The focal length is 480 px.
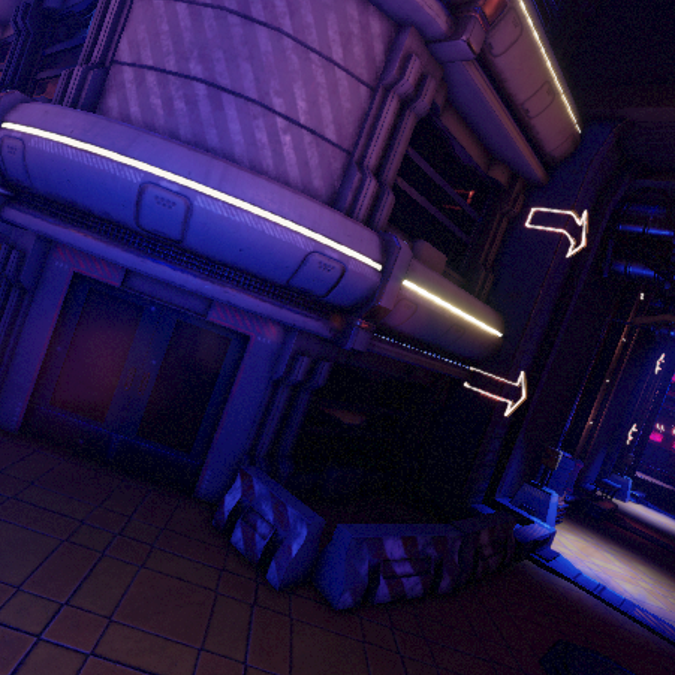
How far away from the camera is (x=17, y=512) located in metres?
5.30

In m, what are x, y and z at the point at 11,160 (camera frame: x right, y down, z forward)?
(-4.27, -2.31, 5.95)

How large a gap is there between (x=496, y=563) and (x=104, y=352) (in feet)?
25.3

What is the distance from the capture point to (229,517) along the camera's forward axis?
6612 millimetres

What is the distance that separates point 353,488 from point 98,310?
594 cm

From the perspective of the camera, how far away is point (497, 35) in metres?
7.50

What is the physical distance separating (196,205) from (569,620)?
870 centimetres

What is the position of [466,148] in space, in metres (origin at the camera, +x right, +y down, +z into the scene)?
(2.50, -3.72, 9.50)

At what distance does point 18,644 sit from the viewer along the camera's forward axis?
12.4 ft

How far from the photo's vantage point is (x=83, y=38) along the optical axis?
842cm

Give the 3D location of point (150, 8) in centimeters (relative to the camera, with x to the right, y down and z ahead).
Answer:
(-267, -468, 654)

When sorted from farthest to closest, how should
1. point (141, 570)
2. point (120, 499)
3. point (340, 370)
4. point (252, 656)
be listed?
point (340, 370), point (120, 499), point (141, 570), point (252, 656)

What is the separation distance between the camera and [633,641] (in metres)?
8.44

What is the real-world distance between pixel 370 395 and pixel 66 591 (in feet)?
21.2

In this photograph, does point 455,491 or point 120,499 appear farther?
point 455,491

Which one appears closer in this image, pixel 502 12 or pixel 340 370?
pixel 502 12

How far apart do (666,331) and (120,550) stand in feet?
73.2

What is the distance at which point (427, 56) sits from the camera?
7328 mm

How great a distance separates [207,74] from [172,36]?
798mm

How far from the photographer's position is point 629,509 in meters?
21.2

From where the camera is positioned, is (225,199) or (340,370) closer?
(225,199)

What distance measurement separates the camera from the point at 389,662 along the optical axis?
17.7 feet

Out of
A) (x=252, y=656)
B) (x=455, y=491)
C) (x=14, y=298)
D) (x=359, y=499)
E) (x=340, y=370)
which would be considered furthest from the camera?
(x=455, y=491)
